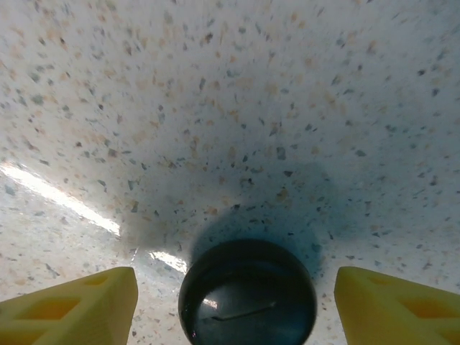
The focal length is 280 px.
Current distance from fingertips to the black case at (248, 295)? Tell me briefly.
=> 6 mm away.
